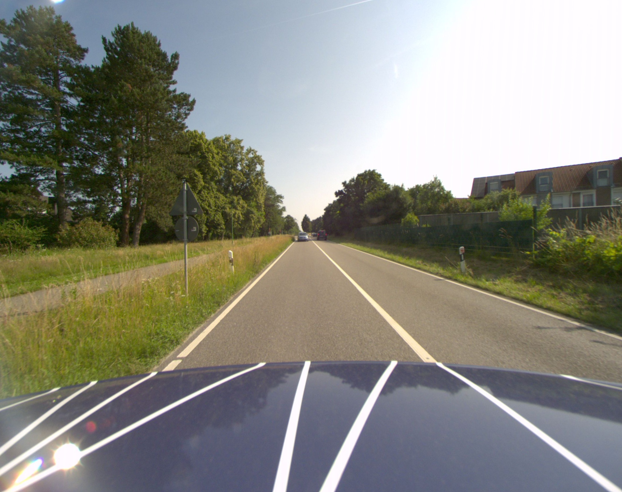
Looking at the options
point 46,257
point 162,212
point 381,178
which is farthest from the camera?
point 381,178

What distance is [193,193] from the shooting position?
117ft

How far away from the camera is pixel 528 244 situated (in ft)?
28.9

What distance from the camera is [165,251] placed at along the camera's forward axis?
1709cm

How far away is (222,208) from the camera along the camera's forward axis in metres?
41.3

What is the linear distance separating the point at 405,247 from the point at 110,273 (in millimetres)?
17030

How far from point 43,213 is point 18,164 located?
11.8 feet

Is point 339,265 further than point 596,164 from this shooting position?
No

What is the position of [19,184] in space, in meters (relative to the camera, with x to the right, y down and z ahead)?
(-19.85, -4.17, 17.00)

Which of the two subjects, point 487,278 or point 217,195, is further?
point 217,195

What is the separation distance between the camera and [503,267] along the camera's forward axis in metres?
9.29

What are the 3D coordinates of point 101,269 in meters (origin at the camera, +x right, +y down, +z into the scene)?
(-9.06, 0.98, 11.00)

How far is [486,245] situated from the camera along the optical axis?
10.8 meters

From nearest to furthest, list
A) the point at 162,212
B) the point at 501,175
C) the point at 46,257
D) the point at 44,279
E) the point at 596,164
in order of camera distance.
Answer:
the point at 44,279, the point at 46,257, the point at 162,212, the point at 596,164, the point at 501,175

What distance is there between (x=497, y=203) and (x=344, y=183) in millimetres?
28009

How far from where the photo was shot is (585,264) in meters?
6.88

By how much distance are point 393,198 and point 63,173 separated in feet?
119

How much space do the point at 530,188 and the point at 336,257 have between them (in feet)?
114

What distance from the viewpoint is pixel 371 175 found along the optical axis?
51.8 m

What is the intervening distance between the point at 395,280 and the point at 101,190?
2276 cm

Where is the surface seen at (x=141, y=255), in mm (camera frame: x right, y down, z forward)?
(-9542, 498, 14310)

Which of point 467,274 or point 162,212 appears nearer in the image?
point 467,274

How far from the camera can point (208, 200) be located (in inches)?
1476
